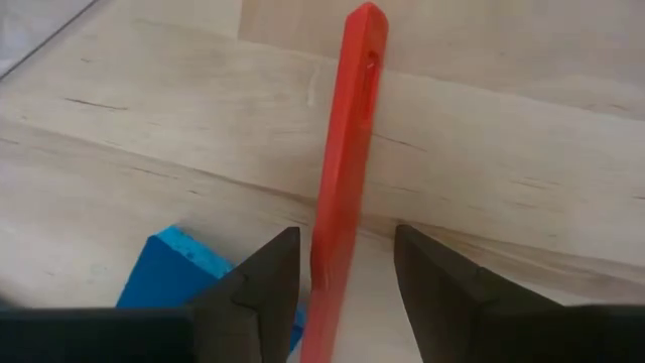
What's the distance from my viewpoint to pixel 614,247?
9.8 cm

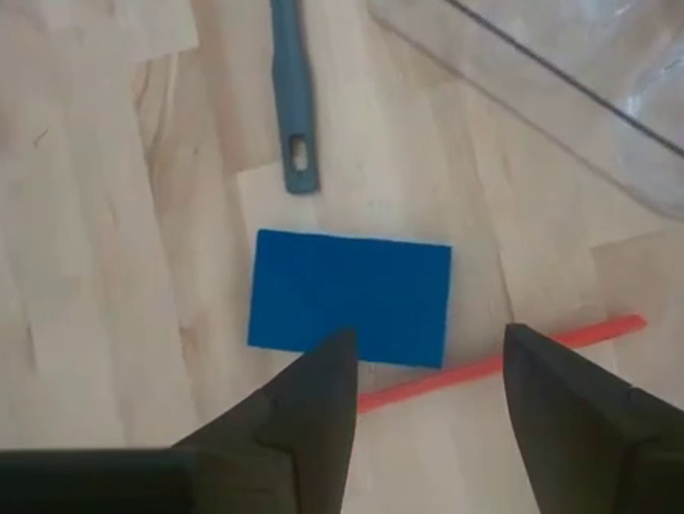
What's the distance from my viewpoint to the dark-blue sponge near 351,294?
26.2 cm

